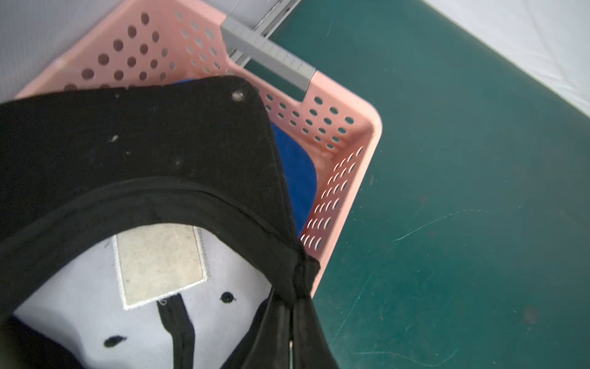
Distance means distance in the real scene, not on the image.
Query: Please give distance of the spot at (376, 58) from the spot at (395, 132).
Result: 3.8 inches
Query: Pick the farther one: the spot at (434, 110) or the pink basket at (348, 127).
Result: the spot at (434, 110)
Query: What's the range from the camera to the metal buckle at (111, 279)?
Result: not in this picture
